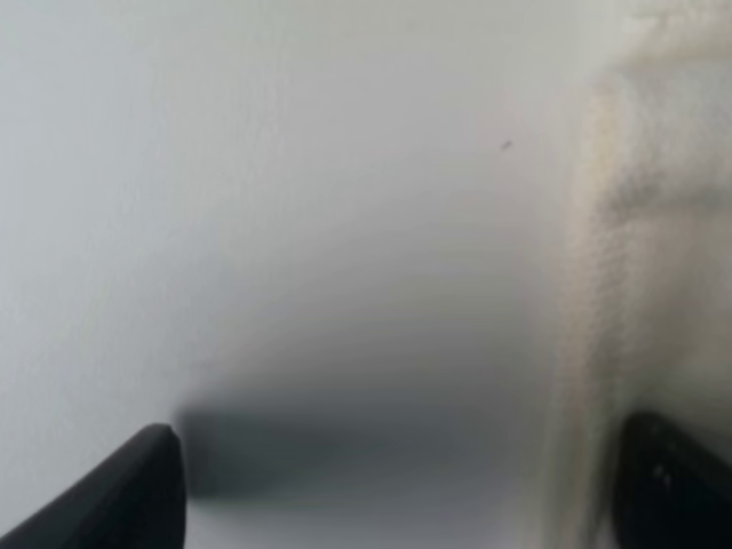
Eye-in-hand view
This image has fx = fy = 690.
The spot at pixel (431, 85) lies at roughly 0.104 m from the camera.
The distance from the camera to the spot at pixel (227, 428) comes out to 0.122 m.
The spot at pixel (227, 428) and the spot at pixel (53, 334) are 0.033 m apart.
Along the camera's viewing axis, the spot at pixel (175, 65) is 0.103 m out.
The spot at pixel (609, 207) appears at a camera distance of 0.108 m.
The estimated distance from the spot at pixel (431, 85) to the spot at pixel (93, 207) is 0.056 m.
